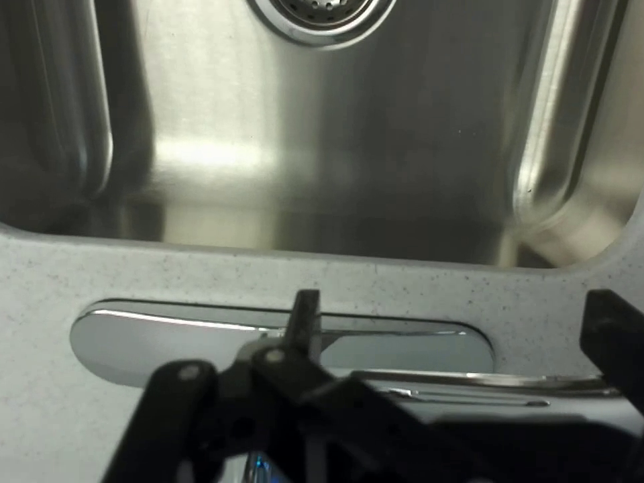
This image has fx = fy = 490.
**Question:** Give me the range from the camera to the spot at column 158, row 198.
a: 10.0 inches
b: 16.4 inches
**Answer:** b

**Question:** What's the additional depth of the spot at column 174, row 300 compared with the spot at column 325, row 401?
a: 21.8 inches
b: 8.0 inches
c: 13.2 inches
**Answer:** b

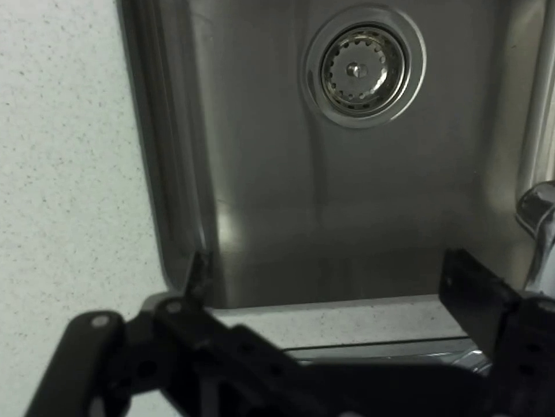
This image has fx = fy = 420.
**Question:** Give me the range from the camera to the spot at column 337, row 127.
a: 6.0 inches
b: 10.3 inches
c: 17.5 inches
d: 29.9 inches
**Answer:** c

**Question:** What's the additional depth of the spot at column 326, row 281 compared with the spot at column 272, row 301?
a: 4.2 inches
b: 1.2 inches
c: 2.3 inches
d: 0.7 inches
**Answer:** a

